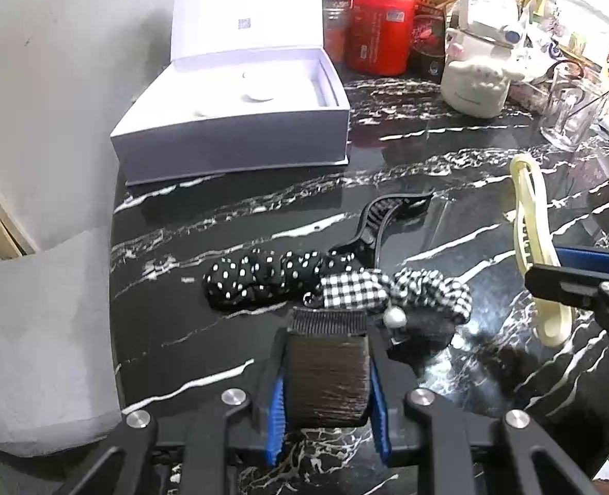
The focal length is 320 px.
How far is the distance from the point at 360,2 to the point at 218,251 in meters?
0.428

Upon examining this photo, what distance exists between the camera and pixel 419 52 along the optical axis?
0.437 meters

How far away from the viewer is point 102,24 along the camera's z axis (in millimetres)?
385

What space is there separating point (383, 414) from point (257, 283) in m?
0.127

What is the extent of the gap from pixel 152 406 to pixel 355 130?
1.051 ft

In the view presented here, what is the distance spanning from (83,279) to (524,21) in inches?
38.01

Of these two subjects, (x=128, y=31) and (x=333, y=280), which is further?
(x=128, y=31)

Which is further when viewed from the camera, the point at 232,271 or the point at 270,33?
the point at 270,33

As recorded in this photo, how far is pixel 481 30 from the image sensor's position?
27.6 centimetres

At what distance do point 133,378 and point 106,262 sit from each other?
1.746 ft

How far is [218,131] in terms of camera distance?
0.255m

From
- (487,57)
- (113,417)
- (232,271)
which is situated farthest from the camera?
(113,417)

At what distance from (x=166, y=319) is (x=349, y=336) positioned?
0.145 m

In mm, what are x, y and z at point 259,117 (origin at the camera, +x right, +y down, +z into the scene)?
(-39, -109, 248)

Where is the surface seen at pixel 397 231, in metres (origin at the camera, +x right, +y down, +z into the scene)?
(0.071, -0.013, 0.235)

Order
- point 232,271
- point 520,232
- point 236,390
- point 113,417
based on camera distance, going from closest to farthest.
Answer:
point 236,390 → point 520,232 → point 232,271 → point 113,417

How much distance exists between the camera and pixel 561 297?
111 mm

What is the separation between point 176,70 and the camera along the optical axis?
1.274ft

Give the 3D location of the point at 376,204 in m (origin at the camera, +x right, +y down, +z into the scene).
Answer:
(0.052, -0.031, 0.224)

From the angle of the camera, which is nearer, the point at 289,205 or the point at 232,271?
the point at 232,271

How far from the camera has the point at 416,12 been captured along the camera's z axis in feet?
1.325

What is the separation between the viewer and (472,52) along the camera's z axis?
29.7 centimetres

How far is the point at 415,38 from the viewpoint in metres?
0.430
